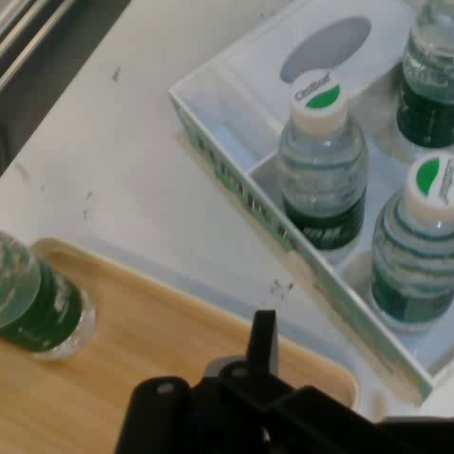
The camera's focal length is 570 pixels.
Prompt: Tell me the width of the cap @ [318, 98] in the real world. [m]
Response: 0.03 metres

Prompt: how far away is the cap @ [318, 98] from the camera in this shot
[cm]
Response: 30 centimetres

